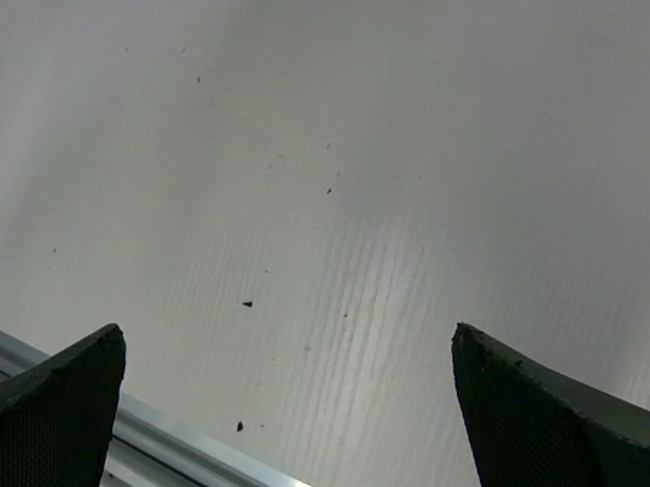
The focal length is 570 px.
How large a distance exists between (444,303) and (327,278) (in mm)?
63

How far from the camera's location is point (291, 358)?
304 millimetres

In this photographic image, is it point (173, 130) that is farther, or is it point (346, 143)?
point (173, 130)

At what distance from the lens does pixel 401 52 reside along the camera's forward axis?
11.76 inches

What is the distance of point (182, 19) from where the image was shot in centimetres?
36.6

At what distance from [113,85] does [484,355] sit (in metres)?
0.345

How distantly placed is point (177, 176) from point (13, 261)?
0.533 feet

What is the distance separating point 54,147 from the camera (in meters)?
0.404

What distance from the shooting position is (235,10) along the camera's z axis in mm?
348

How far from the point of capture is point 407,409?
0.276 m

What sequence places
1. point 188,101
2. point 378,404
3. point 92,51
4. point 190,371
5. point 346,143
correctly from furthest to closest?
point 92,51, point 188,101, point 190,371, point 346,143, point 378,404

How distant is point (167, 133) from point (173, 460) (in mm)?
204

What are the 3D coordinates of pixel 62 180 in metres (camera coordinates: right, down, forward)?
(-0.190, -0.045, 0.396)

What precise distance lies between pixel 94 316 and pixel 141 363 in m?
0.052

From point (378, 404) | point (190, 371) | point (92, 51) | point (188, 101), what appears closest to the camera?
point (378, 404)

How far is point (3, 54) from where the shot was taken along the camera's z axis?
1.453 feet

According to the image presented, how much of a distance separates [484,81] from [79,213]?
277 mm

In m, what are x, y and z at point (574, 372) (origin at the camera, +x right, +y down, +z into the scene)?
(0.108, 0.056, 0.248)

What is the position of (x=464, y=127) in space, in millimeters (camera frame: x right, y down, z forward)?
(68, -57, 280)

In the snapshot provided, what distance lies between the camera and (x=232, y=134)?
0.338 meters

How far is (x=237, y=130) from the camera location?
13.27 inches

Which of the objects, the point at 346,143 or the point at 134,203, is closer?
the point at 346,143

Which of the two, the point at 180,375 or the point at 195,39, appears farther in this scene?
the point at 195,39
